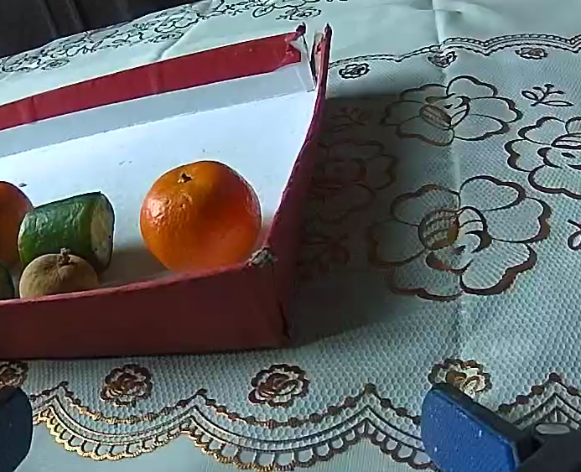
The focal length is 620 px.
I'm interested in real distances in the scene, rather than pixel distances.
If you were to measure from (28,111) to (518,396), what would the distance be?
331mm

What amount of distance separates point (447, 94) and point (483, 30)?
0.090 metres

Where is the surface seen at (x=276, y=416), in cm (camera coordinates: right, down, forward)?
(-0.4, 5.1, 17.3)

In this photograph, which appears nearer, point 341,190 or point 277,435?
point 277,435

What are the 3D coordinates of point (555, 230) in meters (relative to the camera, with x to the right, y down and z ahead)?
(0.094, -0.002, 0.208)

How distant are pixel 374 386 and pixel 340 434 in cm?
1.8

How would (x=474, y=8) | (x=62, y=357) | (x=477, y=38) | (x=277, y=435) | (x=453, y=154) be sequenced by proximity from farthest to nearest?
(x=474, y=8) > (x=477, y=38) > (x=453, y=154) > (x=62, y=357) > (x=277, y=435)

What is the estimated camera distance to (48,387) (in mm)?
204

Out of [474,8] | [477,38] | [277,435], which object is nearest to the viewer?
[277,435]

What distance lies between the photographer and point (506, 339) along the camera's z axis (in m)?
0.176

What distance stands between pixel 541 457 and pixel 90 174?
0.952 feet

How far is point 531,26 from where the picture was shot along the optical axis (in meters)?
0.362

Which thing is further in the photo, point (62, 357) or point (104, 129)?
point (104, 129)

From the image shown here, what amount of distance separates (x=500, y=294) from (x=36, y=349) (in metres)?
0.160

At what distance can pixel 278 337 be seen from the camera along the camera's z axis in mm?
194

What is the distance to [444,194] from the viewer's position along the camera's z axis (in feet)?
0.791

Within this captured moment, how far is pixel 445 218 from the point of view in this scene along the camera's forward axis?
22.9 cm

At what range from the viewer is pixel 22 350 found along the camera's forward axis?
8.33 inches

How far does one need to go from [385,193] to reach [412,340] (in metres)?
0.082

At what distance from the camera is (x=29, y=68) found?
584 millimetres

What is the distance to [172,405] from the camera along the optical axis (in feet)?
0.616

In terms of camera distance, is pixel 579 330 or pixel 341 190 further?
pixel 341 190

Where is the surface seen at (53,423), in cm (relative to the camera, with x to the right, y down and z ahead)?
(-7.7, 6.2, 19.0)
